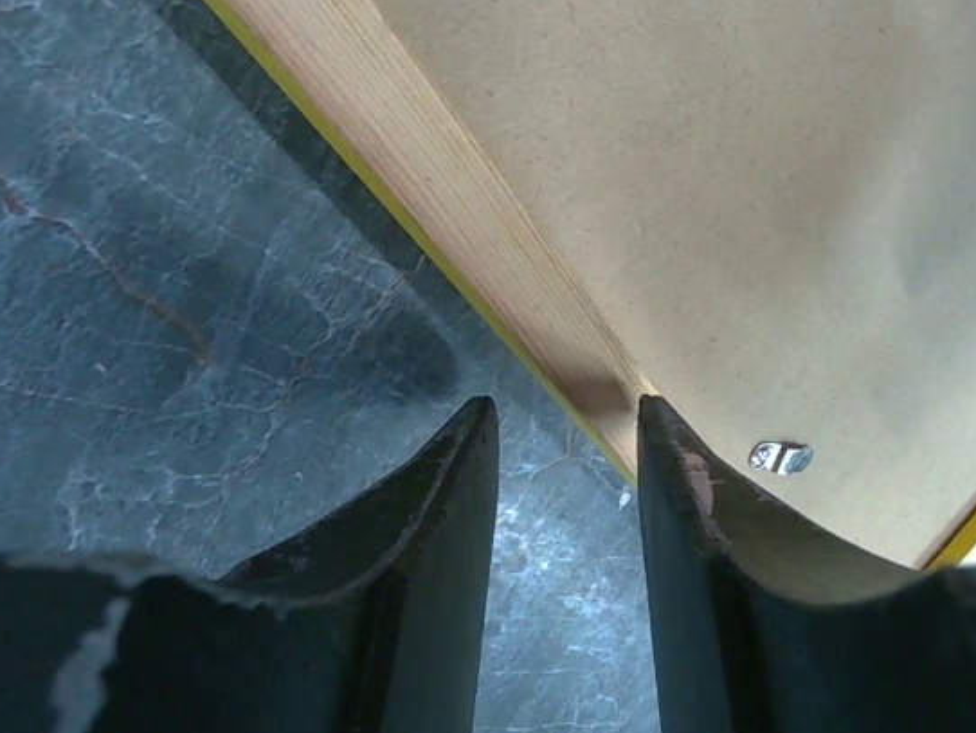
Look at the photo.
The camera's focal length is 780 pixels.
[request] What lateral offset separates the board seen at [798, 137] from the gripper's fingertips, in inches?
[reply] Approximately 2.0 inches right.
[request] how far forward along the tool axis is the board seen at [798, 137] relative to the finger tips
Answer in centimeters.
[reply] The board seen at [798, 137] is 5.3 centimeters ahead.
